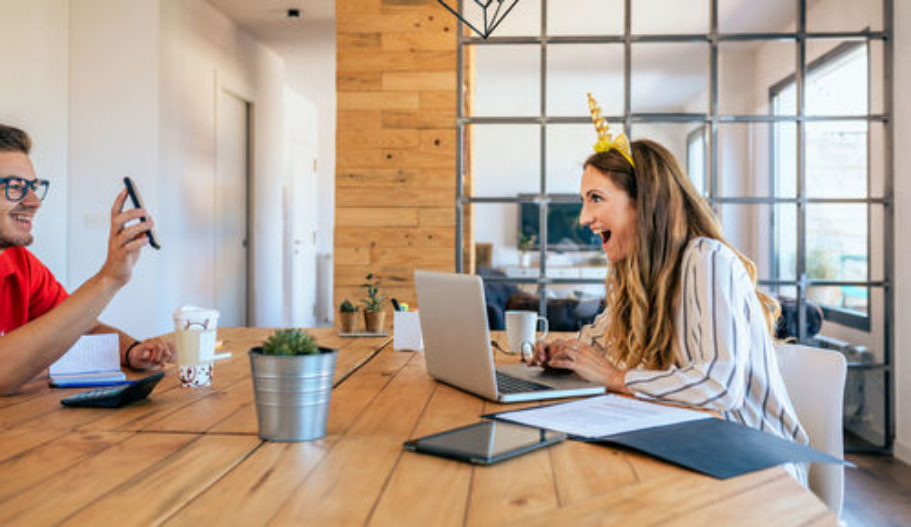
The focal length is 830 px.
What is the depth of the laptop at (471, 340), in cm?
152.1
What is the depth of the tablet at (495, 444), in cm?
109.1
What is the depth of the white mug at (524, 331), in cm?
202.0
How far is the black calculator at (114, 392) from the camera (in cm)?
136.3
